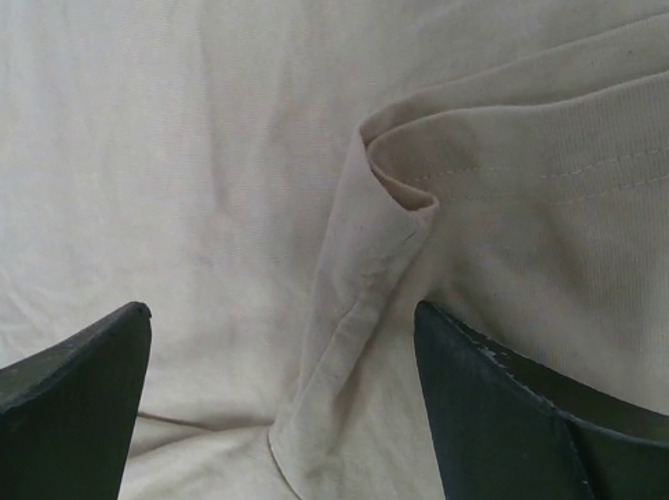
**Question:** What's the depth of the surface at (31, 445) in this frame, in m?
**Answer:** It's roughly 0.08 m from the lens.

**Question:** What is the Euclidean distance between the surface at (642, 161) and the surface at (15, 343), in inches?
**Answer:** Close to 10 in.

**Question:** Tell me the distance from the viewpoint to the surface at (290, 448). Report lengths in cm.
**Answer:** 18 cm from the camera.

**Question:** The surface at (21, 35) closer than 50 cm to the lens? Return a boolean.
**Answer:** True

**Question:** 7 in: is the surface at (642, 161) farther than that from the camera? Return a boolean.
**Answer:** False

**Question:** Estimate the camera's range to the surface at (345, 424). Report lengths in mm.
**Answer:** About 168 mm from the camera.

